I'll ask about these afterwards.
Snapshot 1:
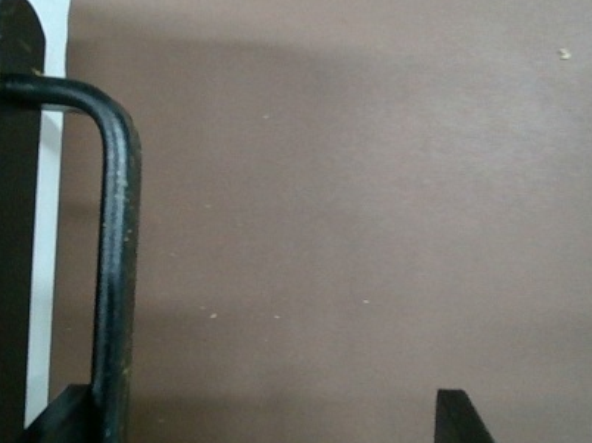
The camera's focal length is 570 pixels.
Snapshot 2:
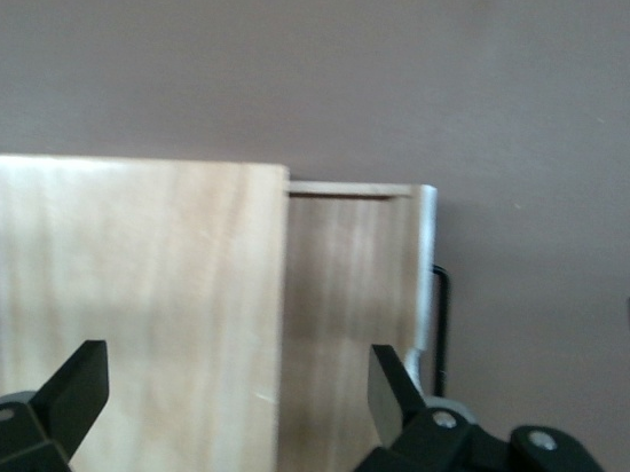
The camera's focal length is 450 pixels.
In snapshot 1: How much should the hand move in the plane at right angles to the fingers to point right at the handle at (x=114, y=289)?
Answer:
Left by 3.5 centimeters; up by 4.5 centimeters.
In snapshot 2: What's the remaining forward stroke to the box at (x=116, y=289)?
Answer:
18.0 centimeters.
